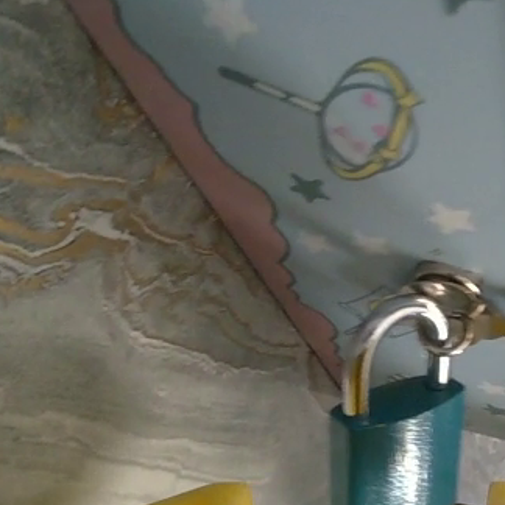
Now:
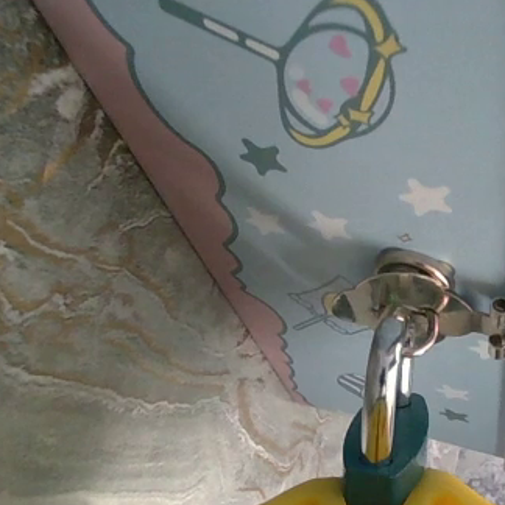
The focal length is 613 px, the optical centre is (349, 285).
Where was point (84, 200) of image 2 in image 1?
[184, 195]
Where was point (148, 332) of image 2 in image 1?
[234, 307]
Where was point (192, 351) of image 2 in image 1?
[269, 324]
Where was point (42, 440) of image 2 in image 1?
[156, 392]
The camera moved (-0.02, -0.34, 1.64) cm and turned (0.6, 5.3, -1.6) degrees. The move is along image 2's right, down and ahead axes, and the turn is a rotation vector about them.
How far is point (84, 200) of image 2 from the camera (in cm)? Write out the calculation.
Same point in image 1: (184, 195)
Lens distortion: small
Without the rotation = (184, 195) rotated by (-0.6, -5.3, 1.6) degrees = (124, 193)
Shift in x = 124 - 84 = 40 px
Pixels from centre = 124 - 349 = -225 px
Depth = (focal length * move right - pixels from centre * move ahead) / shift = (613 * (-0.02) - (-225) * 1.64) / 40 = (-12.26 - (-369)) / 40 = 356.74 / 40 = 8.9 cm
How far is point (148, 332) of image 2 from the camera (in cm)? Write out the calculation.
Same point in image 1: (234, 307)
Lens distortion: small
Without the rotation = (234, 307) rotated by (-0.6, -5.3, 1.6) degrees = (173, 310)
Shift in x = 173 - 148 = 25 px
Pixels from centre = 173 - 349 = -176 px
Depth = (focal length * move right - pixels from centre * move ahead) / shift = (613 * (-0.02) - (-176) * 1.64) / 25 = (-12.26 - (-288.64)) / 25 = 276.38 / 25 = 11.1 cm
